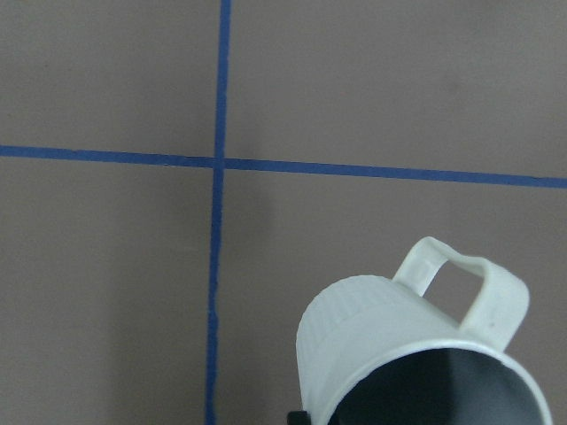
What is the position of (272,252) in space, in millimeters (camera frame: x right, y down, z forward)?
(-10, 33, 361)

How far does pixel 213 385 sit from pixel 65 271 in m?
0.161

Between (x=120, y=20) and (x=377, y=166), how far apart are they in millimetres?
265

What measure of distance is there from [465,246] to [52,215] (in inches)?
14.29

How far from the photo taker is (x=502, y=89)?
37.3cm

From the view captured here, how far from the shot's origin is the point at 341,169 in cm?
36.5

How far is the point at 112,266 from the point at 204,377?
0.406ft

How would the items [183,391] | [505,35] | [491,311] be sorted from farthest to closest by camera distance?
[505,35], [183,391], [491,311]

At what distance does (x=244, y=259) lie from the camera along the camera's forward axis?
1.181 ft

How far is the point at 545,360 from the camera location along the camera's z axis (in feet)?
1.182

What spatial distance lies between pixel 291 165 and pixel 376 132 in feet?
0.266

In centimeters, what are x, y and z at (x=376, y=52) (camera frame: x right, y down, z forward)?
(8.3, -14.7, 37.3)

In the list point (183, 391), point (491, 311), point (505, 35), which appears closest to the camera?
point (491, 311)

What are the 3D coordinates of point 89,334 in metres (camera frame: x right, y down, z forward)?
(-0.167, 0.102, 0.353)

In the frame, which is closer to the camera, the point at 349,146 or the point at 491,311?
the point at 491,311

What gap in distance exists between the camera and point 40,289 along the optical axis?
0.355 metres

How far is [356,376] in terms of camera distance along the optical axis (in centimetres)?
14.0

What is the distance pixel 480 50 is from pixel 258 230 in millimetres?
261

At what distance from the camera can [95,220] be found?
35.9 centimetres

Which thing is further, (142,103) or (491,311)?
(142,103)

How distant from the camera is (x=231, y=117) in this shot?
0.366m

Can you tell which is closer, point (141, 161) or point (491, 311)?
point (491, 311)

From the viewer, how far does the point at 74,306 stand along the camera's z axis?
35.4 cm
